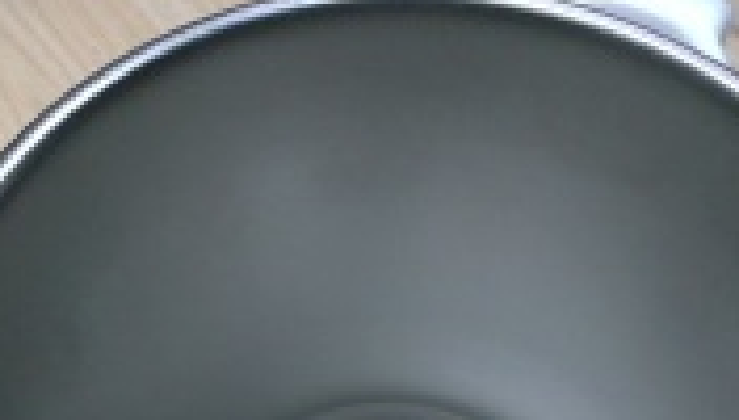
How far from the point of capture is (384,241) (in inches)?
3.71

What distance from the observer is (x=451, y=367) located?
0.10 m

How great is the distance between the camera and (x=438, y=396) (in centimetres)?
10.0

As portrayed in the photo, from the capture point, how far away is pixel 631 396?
0.299ft

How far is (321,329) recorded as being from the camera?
0.318ft

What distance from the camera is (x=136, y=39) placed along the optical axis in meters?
0.25

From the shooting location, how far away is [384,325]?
0.321ft
